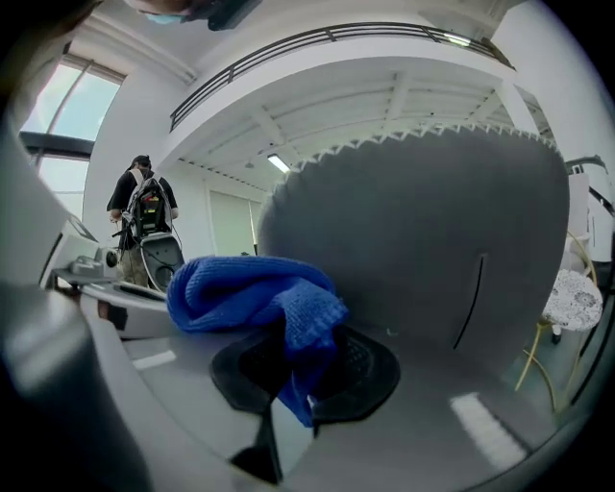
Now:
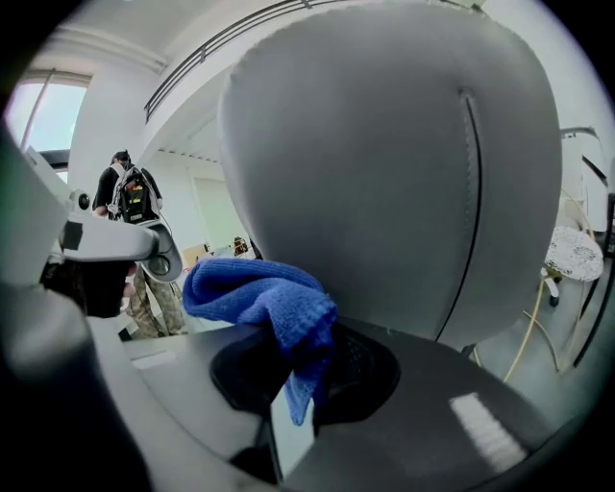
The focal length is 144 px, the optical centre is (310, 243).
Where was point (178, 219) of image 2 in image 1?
[188, 230]
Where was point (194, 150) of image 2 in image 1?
[213, 164]
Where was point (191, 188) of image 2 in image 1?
[206, 200]
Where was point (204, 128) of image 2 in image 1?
[224, 145]
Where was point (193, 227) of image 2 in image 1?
[203, 238]
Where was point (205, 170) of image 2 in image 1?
[221, 184]
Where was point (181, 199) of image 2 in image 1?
[194, 209]
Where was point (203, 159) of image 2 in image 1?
[220, 174]
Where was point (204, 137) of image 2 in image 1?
[223, 154]
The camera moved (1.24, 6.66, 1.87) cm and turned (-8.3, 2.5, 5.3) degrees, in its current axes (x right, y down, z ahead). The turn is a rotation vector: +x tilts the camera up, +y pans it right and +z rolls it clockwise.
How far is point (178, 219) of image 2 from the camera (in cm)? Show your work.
In image 1: (188, 230)
Lens distortion: too large to triangulate
Estimated depth ≈ 213.5 cm
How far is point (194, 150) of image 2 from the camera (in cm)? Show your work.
In image 1: (213, 164)
Lens distortion: too large to triangulate
Estimated depth ≈ 215.3 cm
